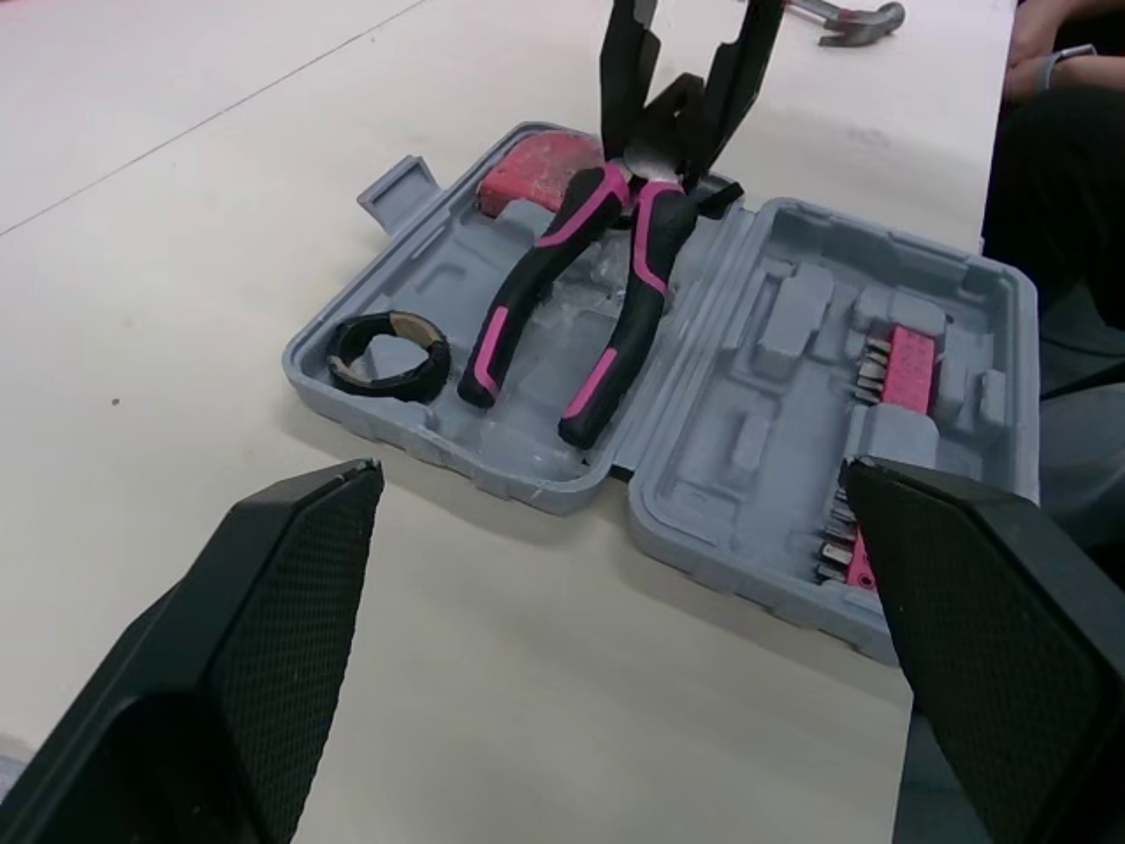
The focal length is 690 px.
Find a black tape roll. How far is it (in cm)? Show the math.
Pixel: (419, 385)
Edge pixels: (329, 346), (450, 362)
Size in pixels = √((450 - 329)² + (362 - 346)²) = 122 px
Real size ≈ 4.3 cm
Depth = focal length · real size / size in pixels = 690 · 4.3 / 122 = 24.3 cm
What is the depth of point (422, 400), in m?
0.239
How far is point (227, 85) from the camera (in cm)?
39.8
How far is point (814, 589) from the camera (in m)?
0.186
